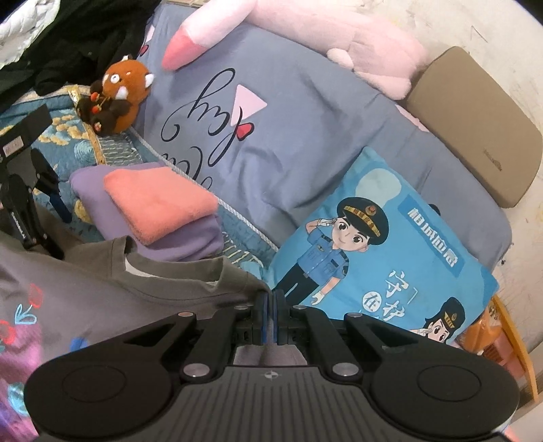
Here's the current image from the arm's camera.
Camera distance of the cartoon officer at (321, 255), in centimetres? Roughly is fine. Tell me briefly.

42cm, roughly.

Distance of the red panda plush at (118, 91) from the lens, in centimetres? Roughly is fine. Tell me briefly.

Approximately 50cm.

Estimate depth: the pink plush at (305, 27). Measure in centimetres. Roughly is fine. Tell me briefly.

Maybe 49cm.

